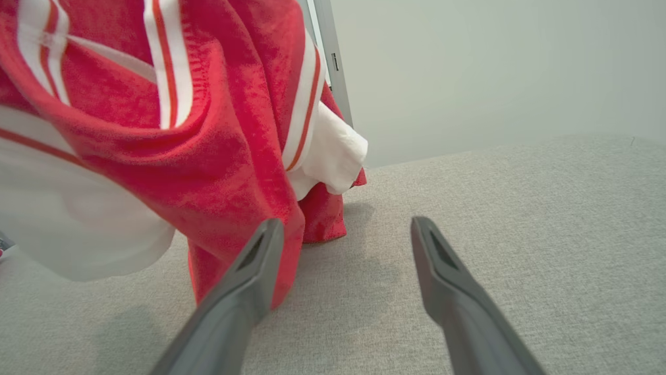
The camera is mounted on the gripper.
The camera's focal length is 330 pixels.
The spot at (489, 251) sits 27.3 cm from the camera.
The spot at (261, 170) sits 16.2 cm from the camera.
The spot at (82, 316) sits 31.3 cm from the camera.
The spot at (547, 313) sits 21.3 cm from the camera.
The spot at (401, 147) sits 77.6 cm from the camera.
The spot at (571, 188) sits 33.1 cm from the camera.
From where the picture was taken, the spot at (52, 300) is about 34.9 cm away.
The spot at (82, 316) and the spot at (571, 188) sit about 51.3 cm from each other.
